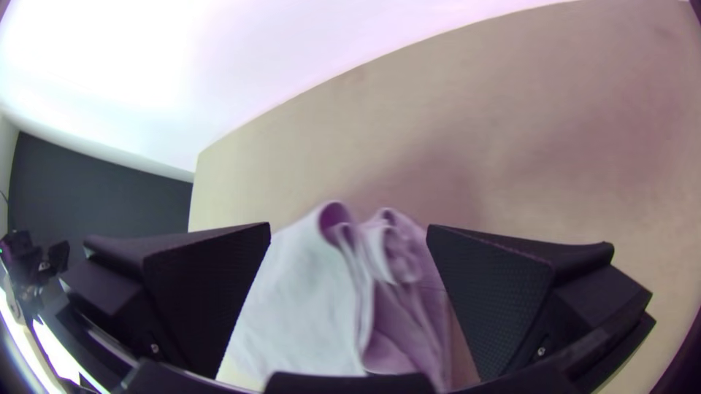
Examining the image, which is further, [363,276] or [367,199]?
[367,199]

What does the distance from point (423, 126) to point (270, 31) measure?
17.5cm

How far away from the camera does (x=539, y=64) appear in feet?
0.391

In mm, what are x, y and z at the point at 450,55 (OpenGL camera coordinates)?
(78, 86, -169)

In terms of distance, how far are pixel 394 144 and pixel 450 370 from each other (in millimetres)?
169

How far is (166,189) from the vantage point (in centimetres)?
128.7

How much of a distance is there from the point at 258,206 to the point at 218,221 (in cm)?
15.9

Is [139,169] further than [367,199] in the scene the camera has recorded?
Yes

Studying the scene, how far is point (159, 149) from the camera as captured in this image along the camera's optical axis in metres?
0.634

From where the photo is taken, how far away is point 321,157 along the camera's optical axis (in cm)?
24.2

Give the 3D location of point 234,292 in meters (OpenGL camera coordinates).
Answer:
(-0.040, -0.044, -0.072)

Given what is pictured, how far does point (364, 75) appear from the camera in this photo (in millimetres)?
228

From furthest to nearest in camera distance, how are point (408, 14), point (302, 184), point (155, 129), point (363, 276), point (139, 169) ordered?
point (139, 169)
point (155, 129)
point (302, 184)
point (408, 14)
point (363, 276)

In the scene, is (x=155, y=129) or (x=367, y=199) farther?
(x=155, y=129)

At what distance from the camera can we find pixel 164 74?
27.5cm

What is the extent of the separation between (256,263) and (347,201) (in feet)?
0.403

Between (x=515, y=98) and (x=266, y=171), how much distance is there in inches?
11.12

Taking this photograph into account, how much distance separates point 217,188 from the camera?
437 millimetres

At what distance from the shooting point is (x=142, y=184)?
3.840 ft

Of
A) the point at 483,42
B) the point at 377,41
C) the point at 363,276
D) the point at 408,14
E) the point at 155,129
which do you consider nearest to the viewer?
the point at 363,276

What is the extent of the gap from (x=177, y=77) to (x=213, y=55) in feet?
0.316

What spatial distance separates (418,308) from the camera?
0.415ft

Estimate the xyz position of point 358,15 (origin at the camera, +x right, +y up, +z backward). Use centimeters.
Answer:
(0.8, 13.3, -19.3)
